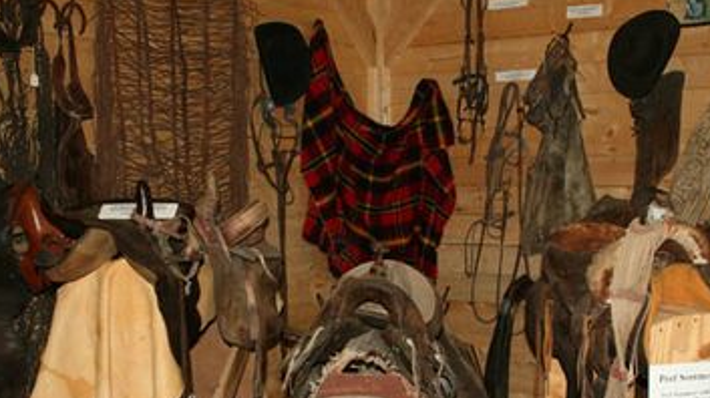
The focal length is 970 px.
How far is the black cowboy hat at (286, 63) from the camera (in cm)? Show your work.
Edges: (276, 20), (293, 105)
Actual size ≈ 39.9 cm
Apparent size = √((293 − 276)² + (105 − 20)²) = 87 px
Depth = focal length × actual size ÷ apparent size = 970 × 39.9 ÷ 87 = 444.9 cm
